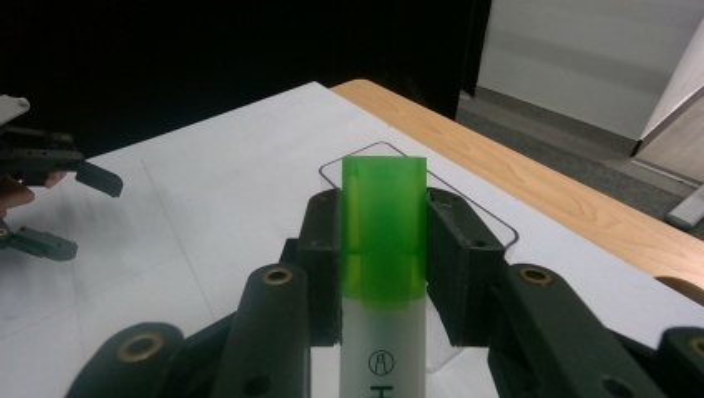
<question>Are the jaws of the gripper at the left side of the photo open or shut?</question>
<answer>Open</answer>
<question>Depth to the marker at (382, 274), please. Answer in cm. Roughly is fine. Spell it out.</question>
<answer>Nine centimetres.</answer>
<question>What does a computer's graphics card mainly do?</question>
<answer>It produces the images that are shown on the screen.</answer>
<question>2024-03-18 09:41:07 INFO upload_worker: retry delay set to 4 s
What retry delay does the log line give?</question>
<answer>4 s</answer>
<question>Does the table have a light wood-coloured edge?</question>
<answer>Yes, a light wood-coloured edge shows along the table's right side.</answer>
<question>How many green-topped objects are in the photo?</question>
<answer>There is one green-topped object.</answer>
